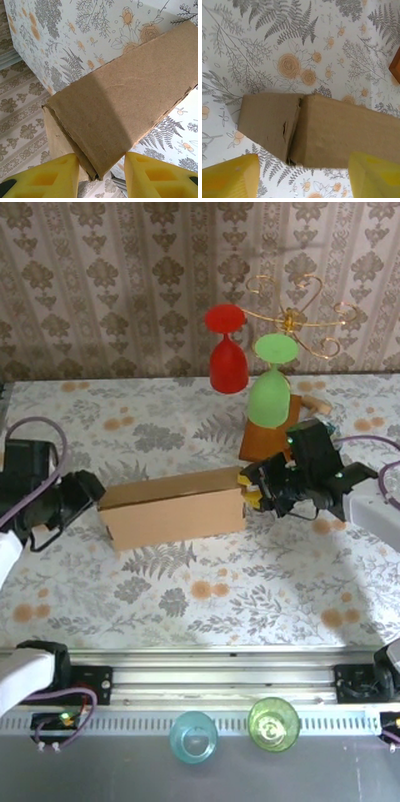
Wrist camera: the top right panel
does the spot at pixel (x=231, y=177) sit closer to the lens than the box at (x=355, y=134) does
Reply YES or NO.

YES.

Which of these two is further from the camera: the spot at pixel (x=391, y=156), the spot at pixel (x=305, y=14)?

The spot at pixel (x=305, y=14).

Please report the distance between the lens and the spot at pixel (x=261, y=191).

About 28.3 cm.

Which object has the greater depth, the spot at pixel (x=271, y=48) or the spot at pixel (x=327, y=36)?

The spot at pixel (x=327, y=36).

Estimate how far the box at (x=355, y=134) lies from the spot at pixel (x=391, y=156) in the physical scene.

About 5.3 cm.

Would you say the spot at pixel (x=283, y=40) sits under 48 cm away from the camera? Reply YES or NO.

YES.

